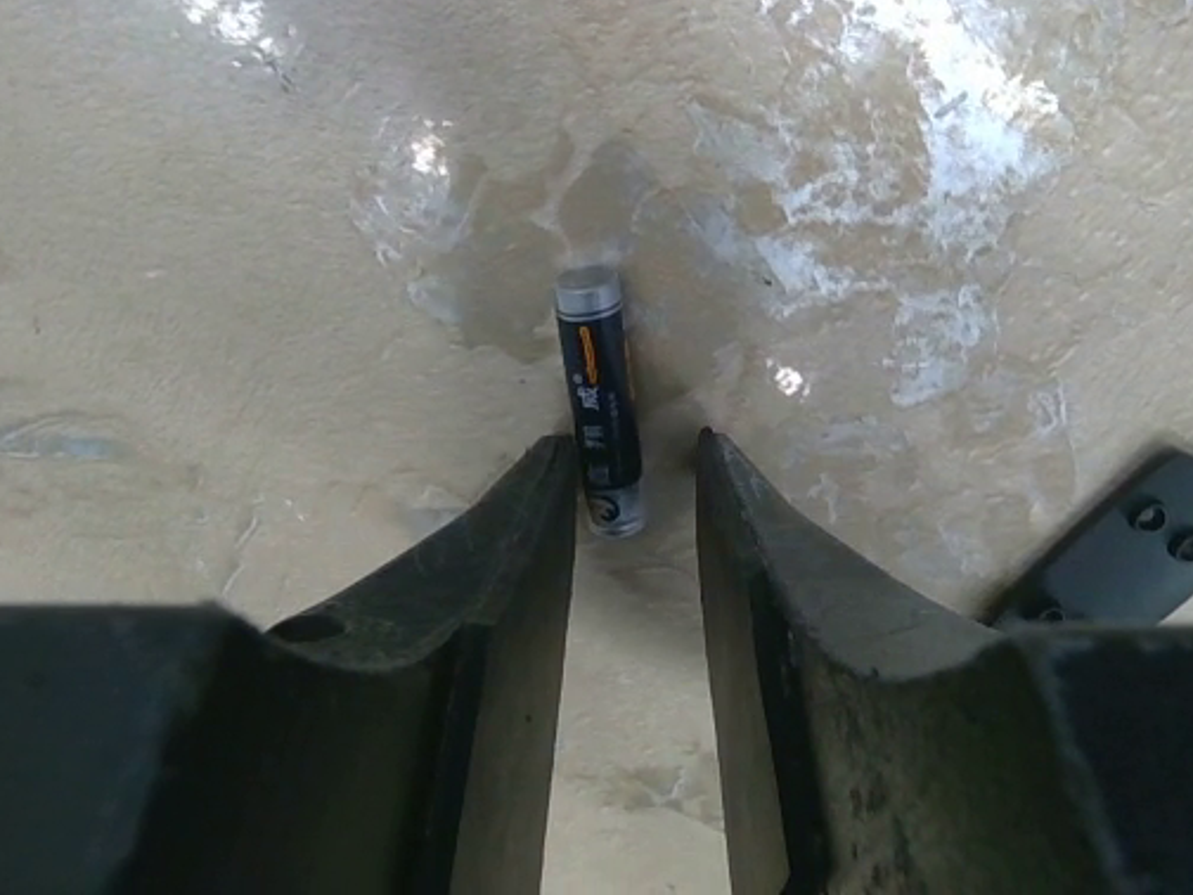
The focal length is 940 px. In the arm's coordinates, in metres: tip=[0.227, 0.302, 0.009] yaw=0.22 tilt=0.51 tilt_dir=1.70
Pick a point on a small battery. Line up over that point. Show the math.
Small battery: at (590, 320)
Going straight down, the gripper lands at: (630, 453)
Offset right in the picture ≈ -0.006 m
Offset up in the picture ≈ 0.025 m
Picture right, in the arm's axes = (cos(yaw), sin(yaw)) = (cos(0.22), sin(0.22)) = (0.976, 0.218)
Picture up, in the arm's axes = (-sin(yaw), cos(yaw)) = (-0.218, 0.976)
Move = offset right × picture right + offset up × picture up = -0.006 × (0.976, 0.218) + 0.025 × (-0.218, 0.976) = (-0.011, 0.023) m
Goal = tip + move = (0.227, 0.302) + (-0.011, 0.023) = (0.216, 0.325) m
Distance to move = √((-0.011)² + 0.023²) = 0.025 m
Lined up to begin with (within 0.02 m)? 0.025 ≥ 0.02, so no
